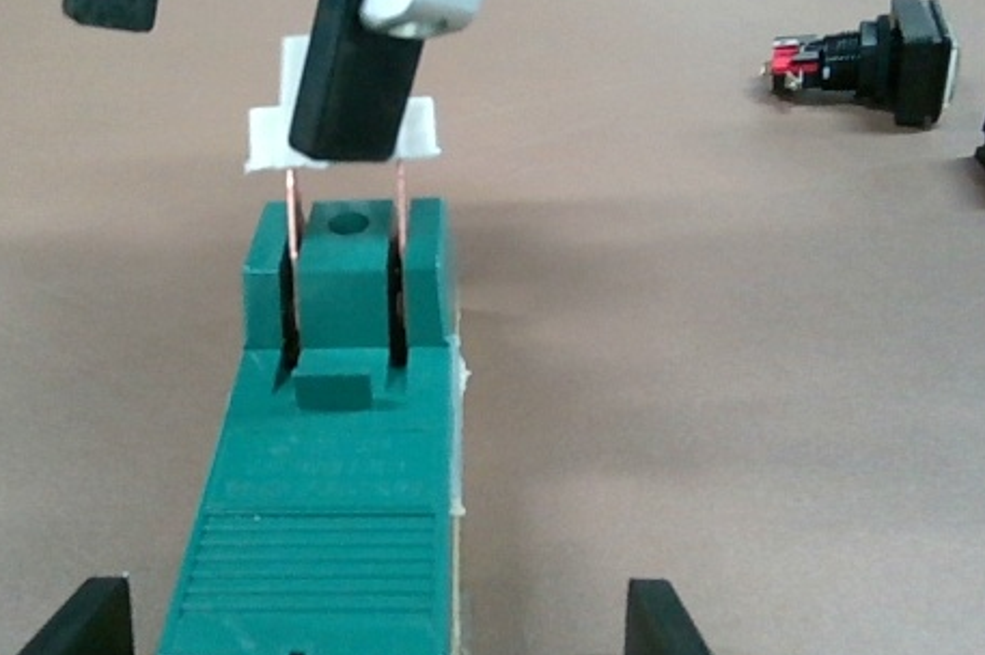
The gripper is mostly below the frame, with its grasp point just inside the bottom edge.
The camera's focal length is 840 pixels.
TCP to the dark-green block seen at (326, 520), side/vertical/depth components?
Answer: 0.6 cm to the left; 3.1 cm up; 2.7 cm back
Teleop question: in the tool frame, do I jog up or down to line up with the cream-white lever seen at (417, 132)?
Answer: Up
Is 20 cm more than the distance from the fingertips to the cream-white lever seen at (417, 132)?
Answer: Yes
